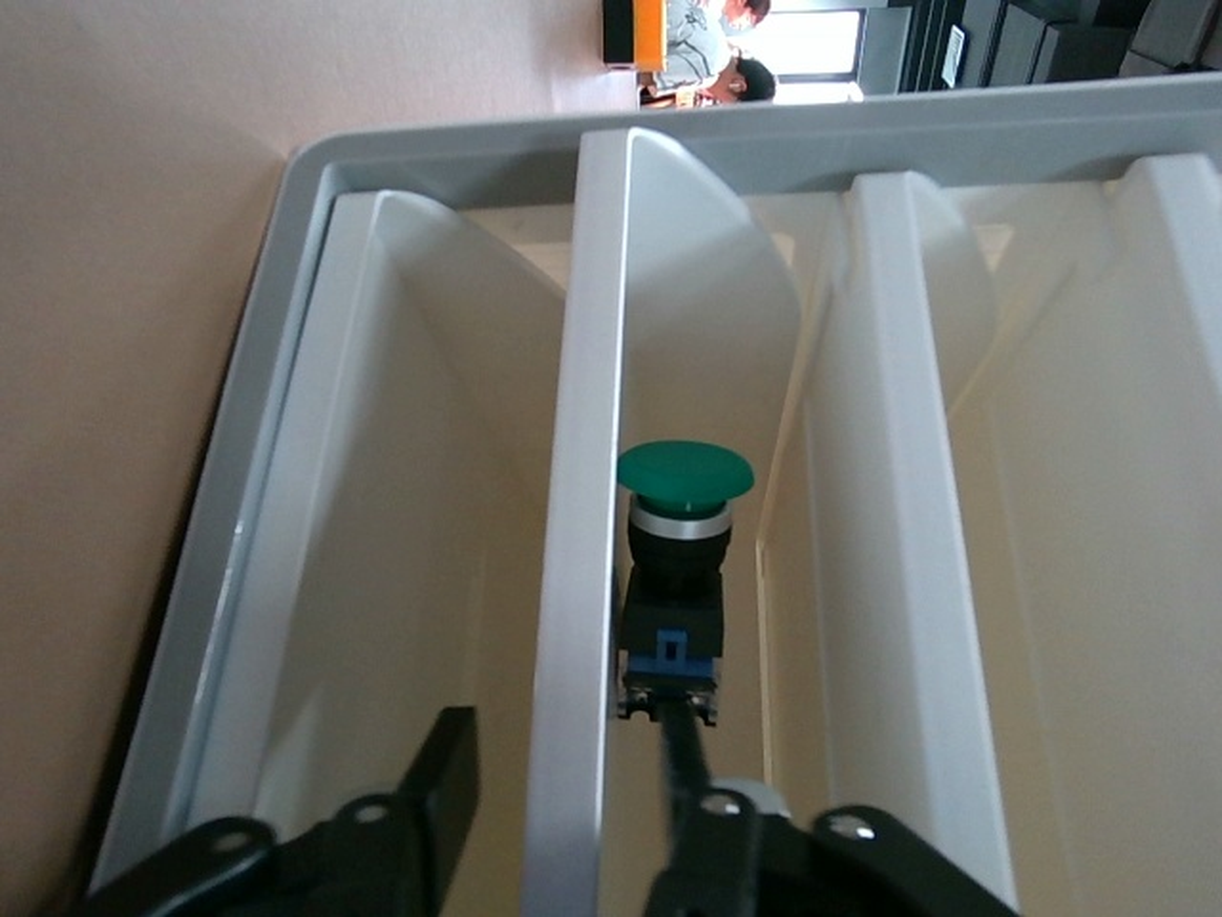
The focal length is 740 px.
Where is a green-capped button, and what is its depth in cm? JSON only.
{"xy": [684, 478], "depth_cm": 20.0}
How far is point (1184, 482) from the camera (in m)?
0.158
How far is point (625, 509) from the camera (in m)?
0.207
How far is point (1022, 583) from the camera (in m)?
0.225
